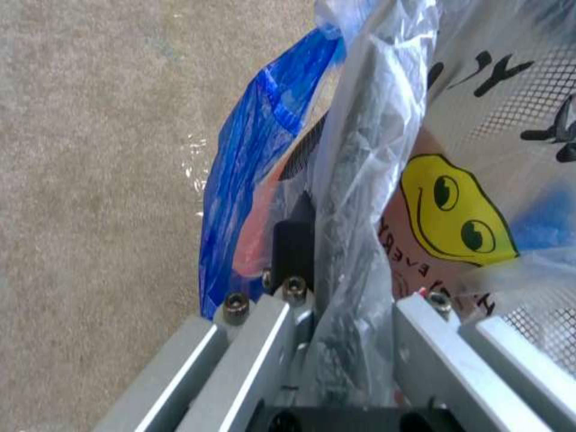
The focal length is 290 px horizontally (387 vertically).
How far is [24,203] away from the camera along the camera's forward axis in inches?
14.43

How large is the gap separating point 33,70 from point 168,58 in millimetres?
189

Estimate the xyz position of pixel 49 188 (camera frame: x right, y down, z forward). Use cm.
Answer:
(-31.2, -2.7, 38.1)

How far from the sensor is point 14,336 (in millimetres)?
327

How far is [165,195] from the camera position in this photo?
16.90 inches

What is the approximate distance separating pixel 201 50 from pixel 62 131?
246 mm

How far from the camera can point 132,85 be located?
467 mm

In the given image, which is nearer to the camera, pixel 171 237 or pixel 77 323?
pixel 77 323

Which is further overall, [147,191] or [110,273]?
[147,191]

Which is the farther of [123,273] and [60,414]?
[123,273]

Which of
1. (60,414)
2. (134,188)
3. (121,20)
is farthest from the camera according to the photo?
(121,20)

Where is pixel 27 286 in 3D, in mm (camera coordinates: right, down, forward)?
(-307, 63, 343)

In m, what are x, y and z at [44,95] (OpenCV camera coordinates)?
(-0.347, -0.129, 0.417)

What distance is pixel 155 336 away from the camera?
14.65 inches

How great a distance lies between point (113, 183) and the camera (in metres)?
0.409

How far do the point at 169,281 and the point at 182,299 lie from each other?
0.026 metres

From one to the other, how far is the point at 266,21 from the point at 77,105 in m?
0.377

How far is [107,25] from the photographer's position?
486 millimetres

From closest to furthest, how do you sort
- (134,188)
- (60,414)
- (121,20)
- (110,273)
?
(60,414)
(110,273)
(134,188)
(121,20)

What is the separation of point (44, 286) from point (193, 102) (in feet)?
0.937

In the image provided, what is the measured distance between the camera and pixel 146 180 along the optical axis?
0.426 m

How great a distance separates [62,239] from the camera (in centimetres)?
36.9

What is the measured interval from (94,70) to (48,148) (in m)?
0.119
